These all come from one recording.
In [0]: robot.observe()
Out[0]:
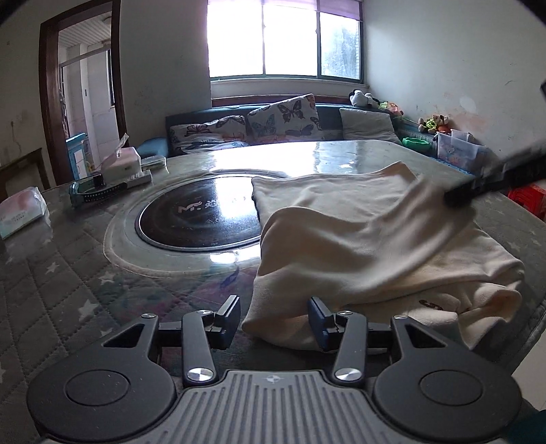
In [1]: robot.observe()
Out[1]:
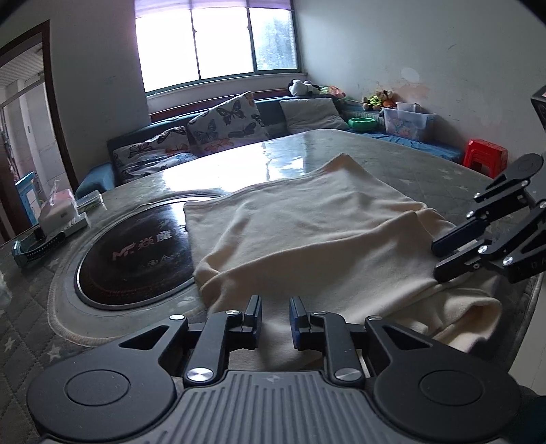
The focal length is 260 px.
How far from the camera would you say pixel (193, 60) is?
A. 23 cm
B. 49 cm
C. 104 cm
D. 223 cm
D
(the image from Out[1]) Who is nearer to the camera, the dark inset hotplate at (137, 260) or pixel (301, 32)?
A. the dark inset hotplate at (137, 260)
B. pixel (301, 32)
A
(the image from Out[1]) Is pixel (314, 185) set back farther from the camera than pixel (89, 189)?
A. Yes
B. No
B
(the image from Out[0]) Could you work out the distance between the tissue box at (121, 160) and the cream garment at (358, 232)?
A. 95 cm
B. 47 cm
B
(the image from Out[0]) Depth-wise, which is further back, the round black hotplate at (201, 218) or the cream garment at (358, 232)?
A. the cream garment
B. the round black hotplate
B
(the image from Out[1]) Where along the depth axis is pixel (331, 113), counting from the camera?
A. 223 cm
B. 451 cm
A
